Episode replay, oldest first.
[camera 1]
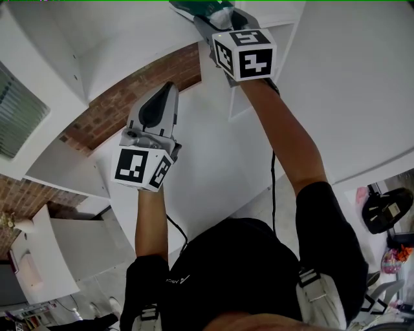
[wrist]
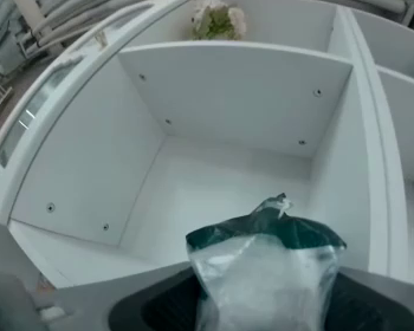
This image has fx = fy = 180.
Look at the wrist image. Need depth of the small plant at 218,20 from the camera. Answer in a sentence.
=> The small plant at 218,20 sits about 15.4 inches away.
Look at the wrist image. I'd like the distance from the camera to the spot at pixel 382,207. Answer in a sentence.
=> It's about 3.5 inches away.
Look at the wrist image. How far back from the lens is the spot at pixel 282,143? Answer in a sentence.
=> Its depth is about 14.6 inches.
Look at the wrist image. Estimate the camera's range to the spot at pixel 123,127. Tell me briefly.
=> 15.1 inches or so.
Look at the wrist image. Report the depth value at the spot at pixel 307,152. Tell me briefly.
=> 14.1 inches or so.
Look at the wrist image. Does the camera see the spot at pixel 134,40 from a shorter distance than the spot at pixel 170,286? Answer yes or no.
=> no
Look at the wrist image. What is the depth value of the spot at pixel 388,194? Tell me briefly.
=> 3.5 inches from the camera.
